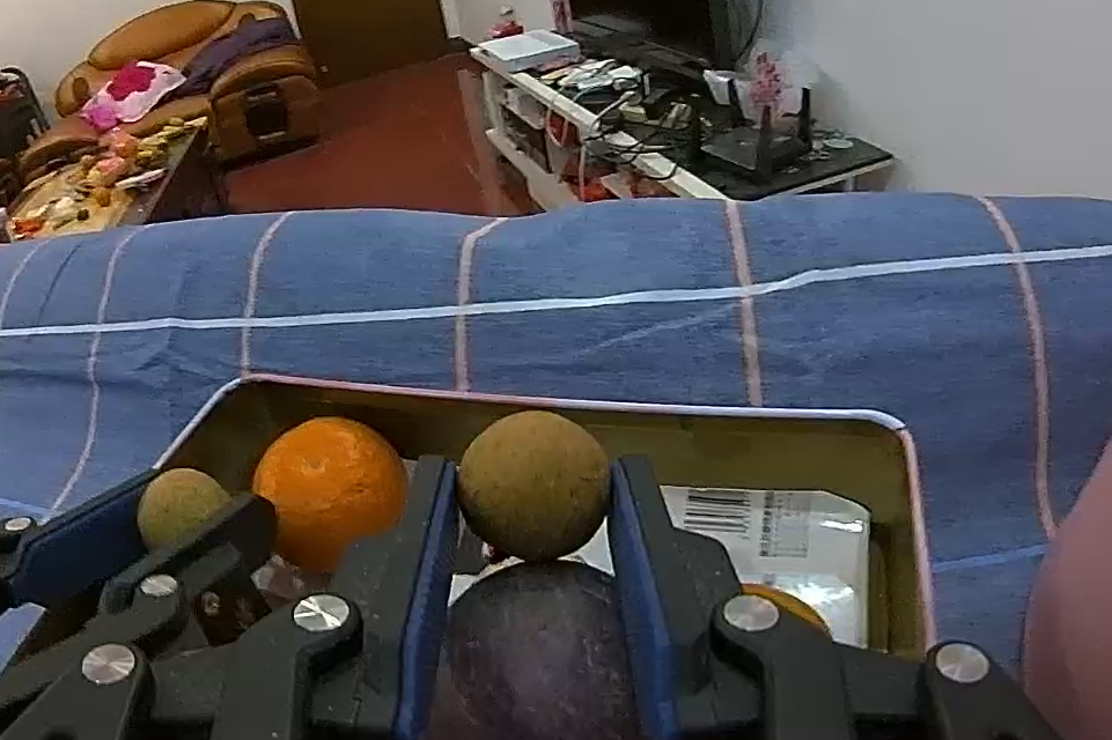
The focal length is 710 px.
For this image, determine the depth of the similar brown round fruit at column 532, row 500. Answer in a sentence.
The camera sees the similar brown round fruit at column 532, row 500 at a depth of 10.7 cm.

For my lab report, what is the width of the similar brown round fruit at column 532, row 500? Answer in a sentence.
The real width of the similar brown round fruit at column 532, row 500 is roughly 2.5 cm.

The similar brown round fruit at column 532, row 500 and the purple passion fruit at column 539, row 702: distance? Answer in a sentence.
The estimated distance from the purple passion fruit at column 539, row 702 to the similar brown round fruit at column 532, row 500 is 3.2 cm.

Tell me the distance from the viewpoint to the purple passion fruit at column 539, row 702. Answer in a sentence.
In this image, the depth of the purple passion fruit at column 539, row 702 is roughly 9.1 cm.

